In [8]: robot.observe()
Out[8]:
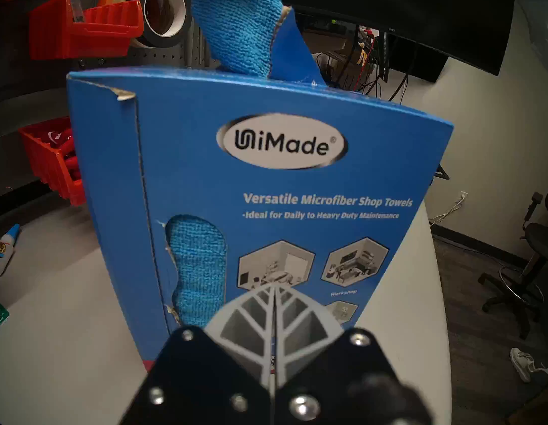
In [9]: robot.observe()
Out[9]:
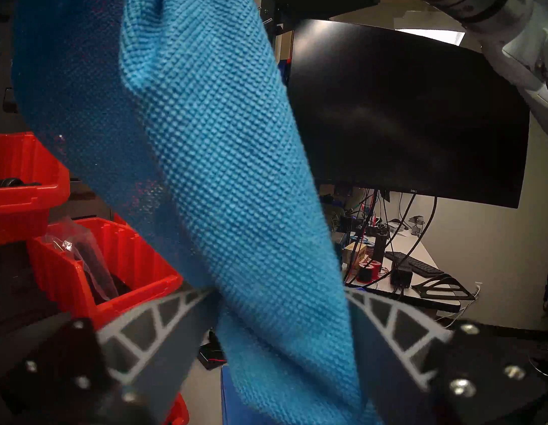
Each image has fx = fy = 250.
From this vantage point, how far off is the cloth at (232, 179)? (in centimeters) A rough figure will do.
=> ~8 cm
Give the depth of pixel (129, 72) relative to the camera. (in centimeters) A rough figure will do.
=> ~7 cm
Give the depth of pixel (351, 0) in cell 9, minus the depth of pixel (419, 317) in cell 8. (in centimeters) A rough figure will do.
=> 29 cm
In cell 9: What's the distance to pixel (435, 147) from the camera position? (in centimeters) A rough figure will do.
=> ~51 cm
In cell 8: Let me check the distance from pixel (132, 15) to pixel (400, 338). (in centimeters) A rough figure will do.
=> ~51 cm
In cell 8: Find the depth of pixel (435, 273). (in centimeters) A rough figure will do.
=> ~39 cm
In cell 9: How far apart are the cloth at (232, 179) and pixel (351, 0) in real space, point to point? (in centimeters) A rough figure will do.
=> ~81 cm
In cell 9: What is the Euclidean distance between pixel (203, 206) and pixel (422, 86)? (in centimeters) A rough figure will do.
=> ~60 cm
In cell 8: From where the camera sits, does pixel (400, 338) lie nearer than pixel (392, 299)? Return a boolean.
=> true
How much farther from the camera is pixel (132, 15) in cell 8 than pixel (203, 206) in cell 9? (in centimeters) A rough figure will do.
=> 18 cm
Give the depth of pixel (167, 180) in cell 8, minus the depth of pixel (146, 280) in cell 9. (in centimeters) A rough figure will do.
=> -16 cm
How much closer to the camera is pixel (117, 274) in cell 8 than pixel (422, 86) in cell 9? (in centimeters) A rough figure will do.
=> 36 cm
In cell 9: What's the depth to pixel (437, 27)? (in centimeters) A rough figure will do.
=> ~79 cm
